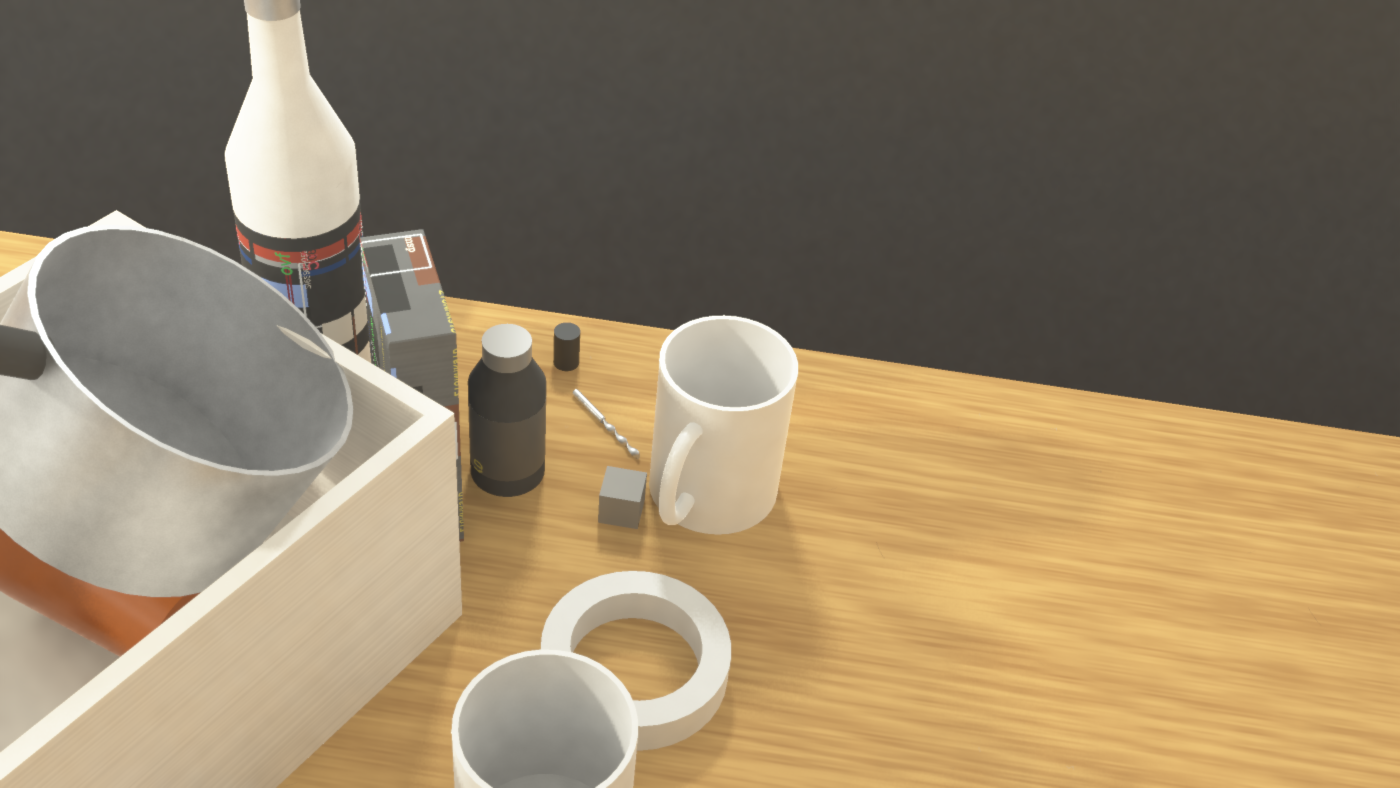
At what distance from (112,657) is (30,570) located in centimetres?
7.4

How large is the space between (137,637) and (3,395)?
6.57 inches

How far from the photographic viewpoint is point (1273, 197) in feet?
4.201

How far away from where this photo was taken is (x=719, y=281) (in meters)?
1.417

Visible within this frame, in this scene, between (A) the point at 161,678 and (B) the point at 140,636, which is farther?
(B) the point at 140,636

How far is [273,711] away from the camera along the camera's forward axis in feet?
2.638

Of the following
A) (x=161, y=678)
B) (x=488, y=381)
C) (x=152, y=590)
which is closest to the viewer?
(x=161, y=678)

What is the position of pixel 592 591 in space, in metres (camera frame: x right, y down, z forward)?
(-0.063, 0.117, 0.926)

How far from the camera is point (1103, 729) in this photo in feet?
2.998

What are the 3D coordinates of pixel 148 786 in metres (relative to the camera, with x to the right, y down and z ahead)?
(-0.260, 0.185, 0.740)

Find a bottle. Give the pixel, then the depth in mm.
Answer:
(507, 414), 953 mm

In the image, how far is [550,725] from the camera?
82.6 cm

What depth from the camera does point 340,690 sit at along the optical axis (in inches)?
33.60

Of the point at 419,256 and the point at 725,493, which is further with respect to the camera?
the point at 725,493

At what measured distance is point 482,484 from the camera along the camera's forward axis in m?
1.004

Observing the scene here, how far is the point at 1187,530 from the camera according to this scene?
1032 mm

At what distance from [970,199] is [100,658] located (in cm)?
77.9

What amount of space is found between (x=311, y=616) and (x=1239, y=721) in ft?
1.764
